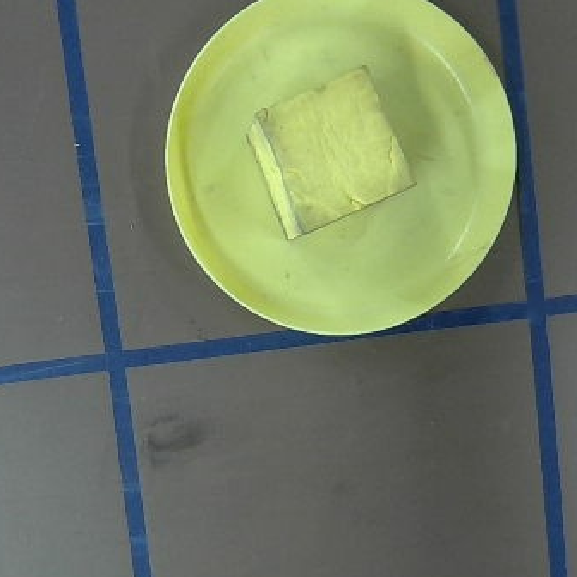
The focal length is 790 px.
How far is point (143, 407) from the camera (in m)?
0.449
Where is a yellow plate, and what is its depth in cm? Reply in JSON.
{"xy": [371, 270], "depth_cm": 44.0}
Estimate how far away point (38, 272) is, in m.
0.441
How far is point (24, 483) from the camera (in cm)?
45.2
